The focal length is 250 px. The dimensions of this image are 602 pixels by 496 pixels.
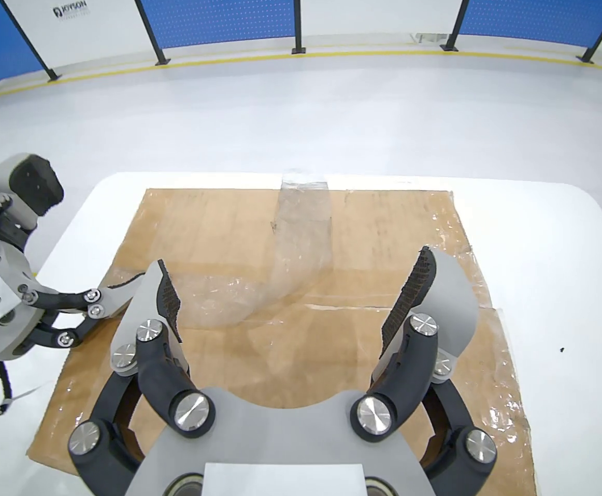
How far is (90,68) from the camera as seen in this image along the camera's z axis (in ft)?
7.785

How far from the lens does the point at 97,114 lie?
186.8 cm

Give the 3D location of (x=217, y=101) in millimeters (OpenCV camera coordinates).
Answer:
(-681, -1175, 1885)

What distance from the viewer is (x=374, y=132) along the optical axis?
1606 millimetres

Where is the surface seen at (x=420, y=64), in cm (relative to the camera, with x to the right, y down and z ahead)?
(109.9, -168.7, 212.6)

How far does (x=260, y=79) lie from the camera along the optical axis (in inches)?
80.56

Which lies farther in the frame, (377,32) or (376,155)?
(377,32)

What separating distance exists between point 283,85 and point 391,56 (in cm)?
117.0

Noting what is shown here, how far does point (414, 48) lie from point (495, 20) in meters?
0.767

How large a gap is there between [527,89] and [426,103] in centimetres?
104.2

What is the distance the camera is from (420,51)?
228.0cm

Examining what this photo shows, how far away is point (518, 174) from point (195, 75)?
2681mm

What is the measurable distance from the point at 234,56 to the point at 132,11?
0.989 metres

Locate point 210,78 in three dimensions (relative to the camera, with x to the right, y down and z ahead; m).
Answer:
(-0.833, -1.535, 2.106)

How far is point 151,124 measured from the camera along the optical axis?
1.748m

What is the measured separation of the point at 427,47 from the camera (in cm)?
230.0

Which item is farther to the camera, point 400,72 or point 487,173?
point 400,72

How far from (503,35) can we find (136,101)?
11.464 feet

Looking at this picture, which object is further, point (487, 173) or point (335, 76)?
point (335, 76)

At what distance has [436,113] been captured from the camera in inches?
67.44

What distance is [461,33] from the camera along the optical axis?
2.133m
